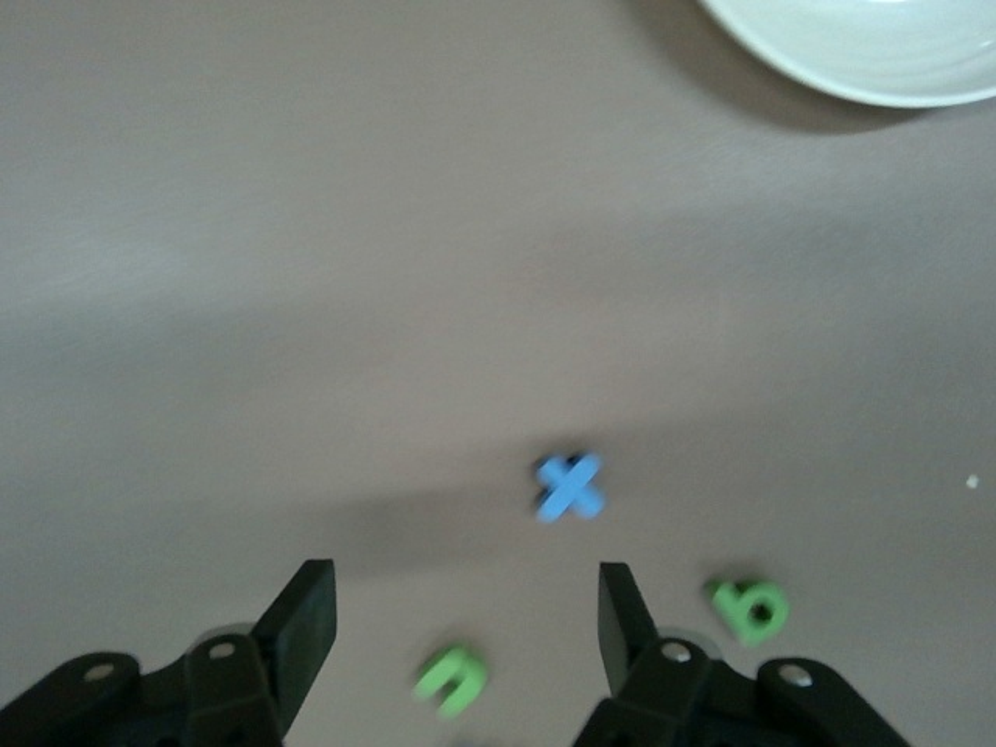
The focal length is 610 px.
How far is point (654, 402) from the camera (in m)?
0.24
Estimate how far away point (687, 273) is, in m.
0.23
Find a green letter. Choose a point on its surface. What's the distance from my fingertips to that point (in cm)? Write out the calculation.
Where the fingertips would meet: at (465, 608), depth ≈ 16.4 cm
Green letter: at (452, 676), depth ≈ 25.1 cm
Ahead = object depth - fingertip depth = 25.1 - 16.4 = 8.7 cm
Right of the fingertips ≈ -1.1 cm
Down from the fingertips ≈ 6.1 cm
Total distance = sqrt(ahead^2 + right^2 + down^2) = sqrt(8.7^2 + (-1.1)^2 + 6.1^2) = 10.7 cm
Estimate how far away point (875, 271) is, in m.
0.23
